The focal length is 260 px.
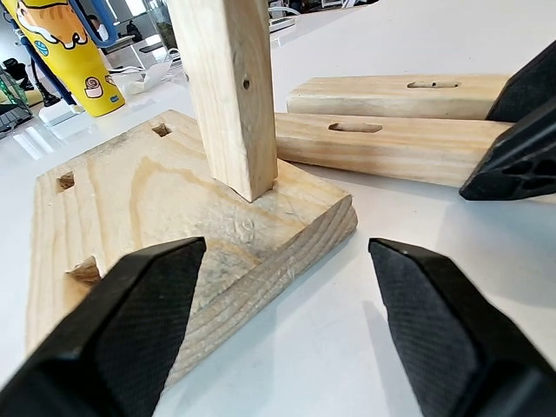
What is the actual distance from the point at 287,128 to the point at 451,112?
99mm

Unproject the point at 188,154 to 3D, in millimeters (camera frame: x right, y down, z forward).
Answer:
(-62, -48, 173)

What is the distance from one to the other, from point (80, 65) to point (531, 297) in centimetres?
60.8

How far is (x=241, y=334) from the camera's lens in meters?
0.113

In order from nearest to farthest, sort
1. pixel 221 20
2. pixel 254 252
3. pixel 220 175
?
pixel 221 20 < pixel 254 252 < pixel 220 175

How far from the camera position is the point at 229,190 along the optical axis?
0.137 m

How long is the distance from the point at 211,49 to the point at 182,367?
118 mm

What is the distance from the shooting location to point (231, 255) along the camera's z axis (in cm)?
10.7

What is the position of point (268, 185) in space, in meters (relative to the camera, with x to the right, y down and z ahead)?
(-0.008, -0.020, 0.129)

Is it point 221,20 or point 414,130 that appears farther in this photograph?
point 414,130

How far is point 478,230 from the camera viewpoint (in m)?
0.117

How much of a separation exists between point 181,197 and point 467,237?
13.9cm

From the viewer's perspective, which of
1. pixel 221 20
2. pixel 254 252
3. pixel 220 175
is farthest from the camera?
pixel 220 175

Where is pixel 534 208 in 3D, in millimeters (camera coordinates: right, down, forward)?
(113, -8, 118)

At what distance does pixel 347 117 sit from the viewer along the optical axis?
0.560ft

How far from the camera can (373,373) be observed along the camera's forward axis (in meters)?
0.090

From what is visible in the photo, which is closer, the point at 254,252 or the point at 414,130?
the point at 254,252

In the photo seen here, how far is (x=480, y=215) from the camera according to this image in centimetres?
12.3

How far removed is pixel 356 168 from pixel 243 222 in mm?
82

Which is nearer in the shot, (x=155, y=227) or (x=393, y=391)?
(x=393, y=391)

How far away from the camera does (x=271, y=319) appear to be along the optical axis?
114 mm

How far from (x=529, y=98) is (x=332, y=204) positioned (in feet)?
0.351

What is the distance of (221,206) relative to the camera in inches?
5.14
